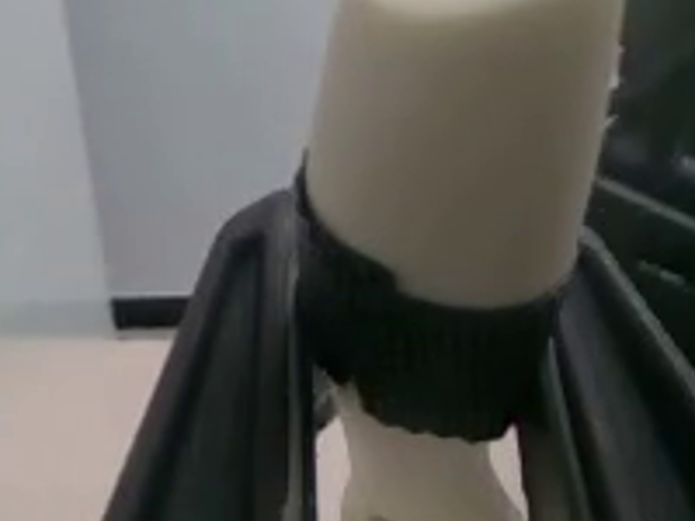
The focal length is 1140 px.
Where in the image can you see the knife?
(470, 36)

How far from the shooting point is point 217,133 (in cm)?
189.5

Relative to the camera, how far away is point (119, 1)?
1.819 meters

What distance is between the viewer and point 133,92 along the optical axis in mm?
1870

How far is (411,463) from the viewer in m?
0.113

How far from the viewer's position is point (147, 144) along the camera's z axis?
189.6 centimetres

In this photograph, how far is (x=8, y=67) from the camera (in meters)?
1.290
